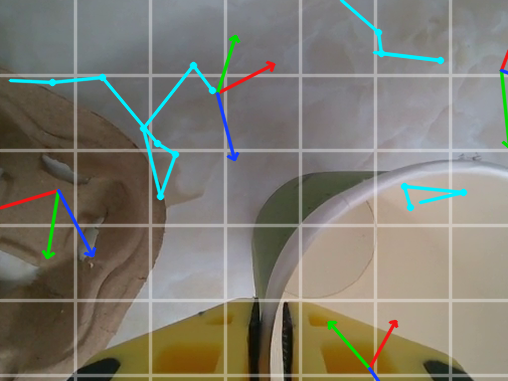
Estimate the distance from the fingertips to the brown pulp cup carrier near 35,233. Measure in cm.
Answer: roughly 13.2 cm
